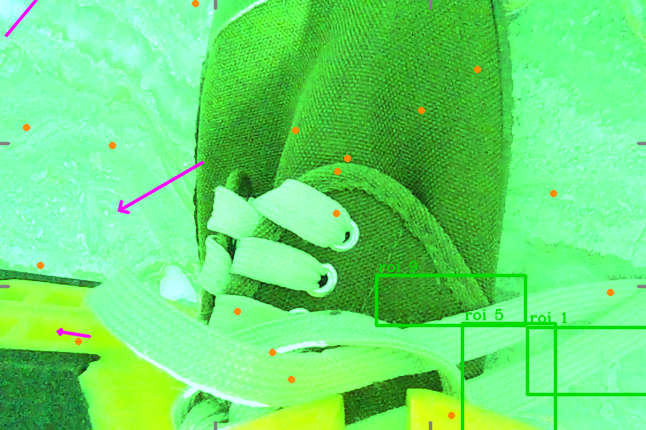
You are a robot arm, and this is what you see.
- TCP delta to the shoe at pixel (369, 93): left by 1 millimetre, up by 58 millimetres, forward by 46 millimetres
